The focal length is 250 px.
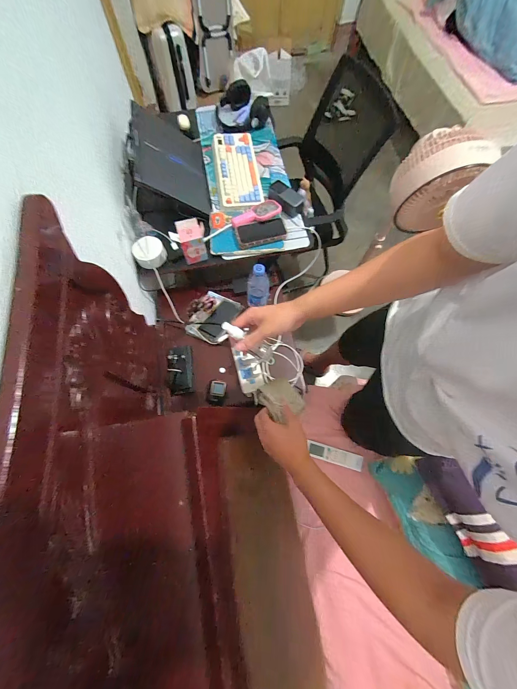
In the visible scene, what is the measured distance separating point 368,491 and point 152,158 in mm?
1265

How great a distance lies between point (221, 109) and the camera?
99.3 cm

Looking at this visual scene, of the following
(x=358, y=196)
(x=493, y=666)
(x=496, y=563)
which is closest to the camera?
(x=493, y=666)

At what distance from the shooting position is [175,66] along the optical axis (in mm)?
1557

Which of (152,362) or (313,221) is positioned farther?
(313,221)

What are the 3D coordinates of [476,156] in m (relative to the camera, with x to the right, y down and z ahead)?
(0.517, -0.445, 0.637)

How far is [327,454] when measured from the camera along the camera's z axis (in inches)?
32.55

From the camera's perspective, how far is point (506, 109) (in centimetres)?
134.4

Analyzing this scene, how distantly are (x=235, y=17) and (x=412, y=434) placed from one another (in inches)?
97.18

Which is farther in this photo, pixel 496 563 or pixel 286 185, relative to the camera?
pixel 286 185

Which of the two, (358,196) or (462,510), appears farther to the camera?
(358,196)

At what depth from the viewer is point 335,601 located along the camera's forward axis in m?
0.715

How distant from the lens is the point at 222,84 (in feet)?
6.165

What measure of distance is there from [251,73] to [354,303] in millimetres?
2031

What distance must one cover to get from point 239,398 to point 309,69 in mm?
2510

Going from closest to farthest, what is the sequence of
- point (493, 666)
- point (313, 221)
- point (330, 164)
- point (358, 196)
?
point (493, 666)
point (313, 221)
point (330, 164)
point (358, 196)

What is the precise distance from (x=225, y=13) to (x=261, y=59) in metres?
0.321

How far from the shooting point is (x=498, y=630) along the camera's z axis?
20.9 cm

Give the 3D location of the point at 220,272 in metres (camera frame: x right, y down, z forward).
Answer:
(-0.135, -0.242, 0.861)

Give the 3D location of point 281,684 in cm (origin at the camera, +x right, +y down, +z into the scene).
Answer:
(5.7, 88.4, 63.4)

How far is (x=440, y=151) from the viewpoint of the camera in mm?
678

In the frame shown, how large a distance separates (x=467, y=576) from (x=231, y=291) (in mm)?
984

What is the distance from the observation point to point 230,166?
0.894 m
